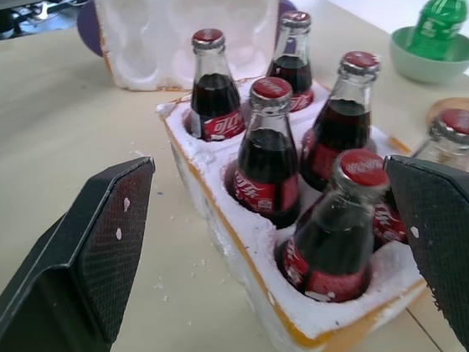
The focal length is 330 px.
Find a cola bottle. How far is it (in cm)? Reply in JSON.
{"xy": [216, 117], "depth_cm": 29.6}
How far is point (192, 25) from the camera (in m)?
0.47
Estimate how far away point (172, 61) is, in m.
0.50
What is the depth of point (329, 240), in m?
0.17
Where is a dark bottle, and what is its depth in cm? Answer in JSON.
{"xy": [340, 129], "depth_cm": 25.7}
